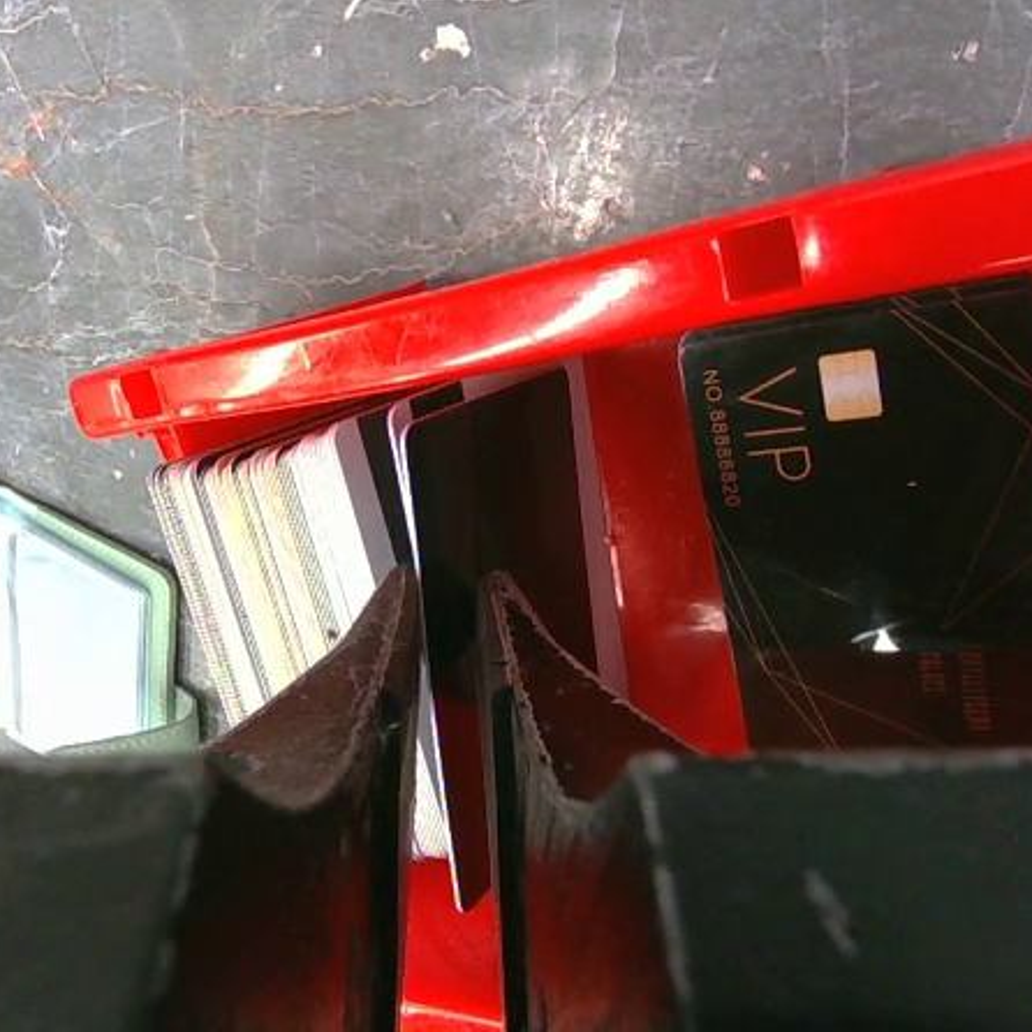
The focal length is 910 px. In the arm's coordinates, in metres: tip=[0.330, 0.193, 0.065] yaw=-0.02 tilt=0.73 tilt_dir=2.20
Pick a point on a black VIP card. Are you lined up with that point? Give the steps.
Black VIP card: pixel (871, 436)
Spot straight below the gripper: (445, 587)
Offset right in the picture ≈ 0.060 m
Offset up in the picture ≈ 0.024 m
Picture right, in the arm's axes = (cos(yaw), sin(yaw)) = (cos(-0.02), sin(-0.02)) = (1.000, -0.020)
Picture up, in the arm's axes = (-sin(yaw), cos(yaw)) = (0.020, 1.000)
Move = offset right × picture right + offset up × picture up = 0.060 × (1.000, -0.020) + 0.024 × (0.020, 1.000) = (0.060, 0.023) m
Target = tip + move = (0.330, 0.193) + (0.060, 0.023) = (0.390, 0.216) m
Distance to move = √(0.060² + 0.023²) = 0.064 m
Lined up (within 0.02 m)? 0.064 ≥ 0.02, so no
